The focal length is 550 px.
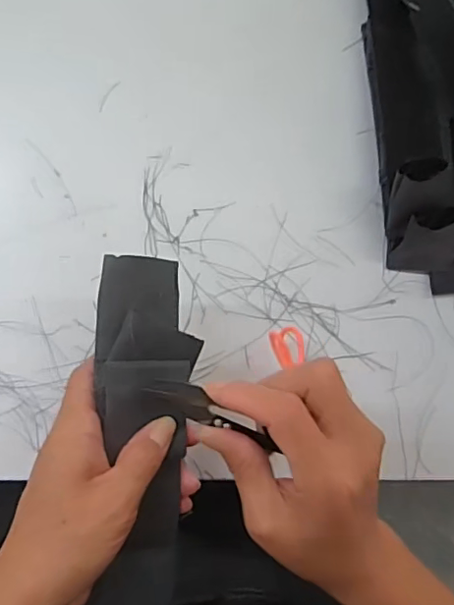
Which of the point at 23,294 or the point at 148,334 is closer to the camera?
the point at 148,334

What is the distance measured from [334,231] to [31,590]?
0.290 meters

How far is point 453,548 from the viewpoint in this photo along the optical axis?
1.209 metres

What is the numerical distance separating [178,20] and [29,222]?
0.168 m

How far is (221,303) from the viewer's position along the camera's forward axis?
37.9cm

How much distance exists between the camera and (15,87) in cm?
36.4

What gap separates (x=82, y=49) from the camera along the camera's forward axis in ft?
1.219

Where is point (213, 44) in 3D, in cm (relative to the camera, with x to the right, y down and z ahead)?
(-0.9, -17.4, 38.8)

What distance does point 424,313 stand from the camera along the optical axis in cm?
40.5

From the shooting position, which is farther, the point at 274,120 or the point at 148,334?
the point at 274,120

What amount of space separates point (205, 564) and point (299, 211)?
0.816 feet

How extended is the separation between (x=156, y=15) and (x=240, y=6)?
0.058 m

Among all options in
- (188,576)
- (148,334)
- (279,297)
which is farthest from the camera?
(279,297)

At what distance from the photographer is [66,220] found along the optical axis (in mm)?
365

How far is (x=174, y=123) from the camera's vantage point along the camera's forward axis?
1.241 ft

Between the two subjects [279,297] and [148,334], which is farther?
[279,297]

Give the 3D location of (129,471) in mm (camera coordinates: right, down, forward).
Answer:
(-45, 78, 246)

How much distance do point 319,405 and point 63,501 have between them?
11.7cm

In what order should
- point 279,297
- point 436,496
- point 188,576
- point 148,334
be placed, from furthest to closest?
point 436,496 > point 279,297 > point 188,576 > point 148,334

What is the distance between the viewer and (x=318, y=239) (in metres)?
0.393

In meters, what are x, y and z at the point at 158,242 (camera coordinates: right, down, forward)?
(-0.046, -0.040, 0.375)

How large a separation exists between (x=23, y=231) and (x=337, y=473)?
0.253 metres

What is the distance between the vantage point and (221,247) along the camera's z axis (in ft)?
1.259
